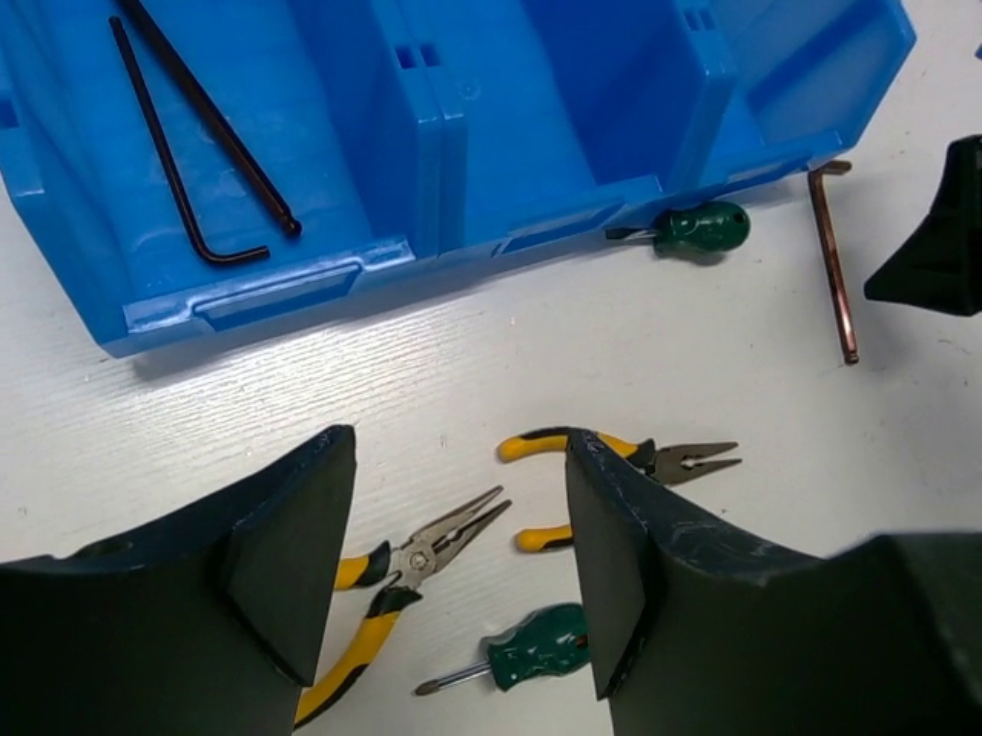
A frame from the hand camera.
If I poke the blue tray at column 246, row 292 on its left side, will it slide toward the centre of the photo?
=> Yes
If this picture were projected onto a translucent screen, which side would the blue tray at column 246, row 292 be on for someone watching from behind it: right or left?
=> Right
